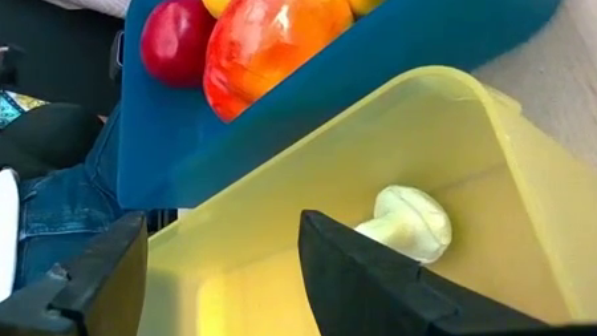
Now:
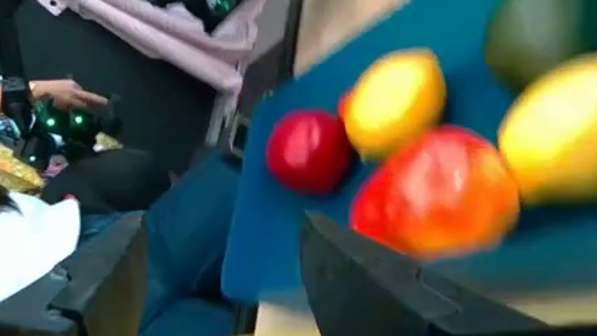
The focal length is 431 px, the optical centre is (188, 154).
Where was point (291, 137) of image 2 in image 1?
[159, 31]
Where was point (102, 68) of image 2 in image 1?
[24, 32]
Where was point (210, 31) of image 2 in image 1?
out of view
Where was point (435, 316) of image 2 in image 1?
on the gripper
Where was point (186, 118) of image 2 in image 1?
hidden
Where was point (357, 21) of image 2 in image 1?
out of view
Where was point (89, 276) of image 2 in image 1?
on the gripper
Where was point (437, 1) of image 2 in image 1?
out of view
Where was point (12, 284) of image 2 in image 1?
out of view
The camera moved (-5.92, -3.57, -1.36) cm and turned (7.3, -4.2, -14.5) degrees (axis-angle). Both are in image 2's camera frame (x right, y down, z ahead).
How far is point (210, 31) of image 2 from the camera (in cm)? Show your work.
In image 1: out of view, so can't triangulate
Depth by eye ≈ 80.7 cm
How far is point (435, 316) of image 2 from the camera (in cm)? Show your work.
In image 1: it moves with the camera, so can't triangulate
Depth by eye ≈ 6.0 cm
